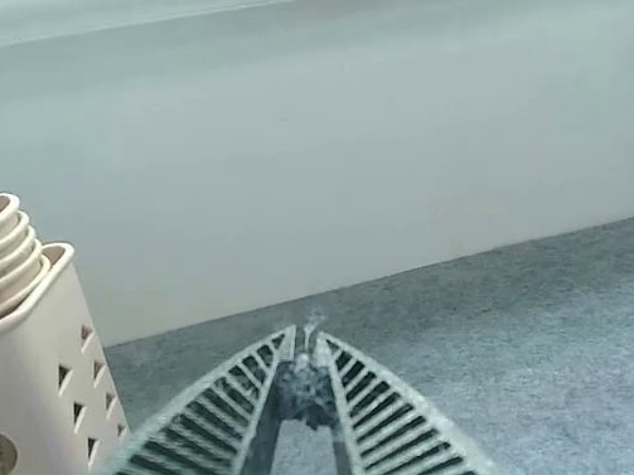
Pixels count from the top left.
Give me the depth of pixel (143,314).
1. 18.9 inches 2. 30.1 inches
1

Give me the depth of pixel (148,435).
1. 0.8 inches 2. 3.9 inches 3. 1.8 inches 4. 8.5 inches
2

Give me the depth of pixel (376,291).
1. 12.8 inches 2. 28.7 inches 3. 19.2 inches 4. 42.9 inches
3

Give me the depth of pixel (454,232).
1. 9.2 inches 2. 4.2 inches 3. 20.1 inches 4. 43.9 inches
3

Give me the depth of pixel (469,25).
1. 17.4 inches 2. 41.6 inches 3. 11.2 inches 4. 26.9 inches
1

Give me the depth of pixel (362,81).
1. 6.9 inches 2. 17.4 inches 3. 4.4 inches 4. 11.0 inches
2

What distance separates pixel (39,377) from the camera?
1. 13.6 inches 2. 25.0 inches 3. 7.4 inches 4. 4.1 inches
3

